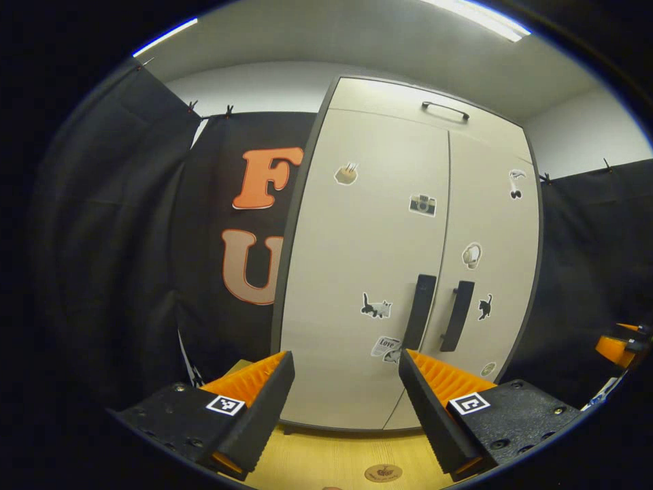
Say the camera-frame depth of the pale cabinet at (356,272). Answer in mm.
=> 333 mm.
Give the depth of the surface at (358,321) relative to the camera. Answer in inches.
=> 12.9 in.
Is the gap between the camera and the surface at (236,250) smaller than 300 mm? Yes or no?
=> No.
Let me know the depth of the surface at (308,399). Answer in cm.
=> 33.0 cm.
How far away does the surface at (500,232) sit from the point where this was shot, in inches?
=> 12.5 in.
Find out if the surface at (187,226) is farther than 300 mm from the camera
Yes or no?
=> Yes.
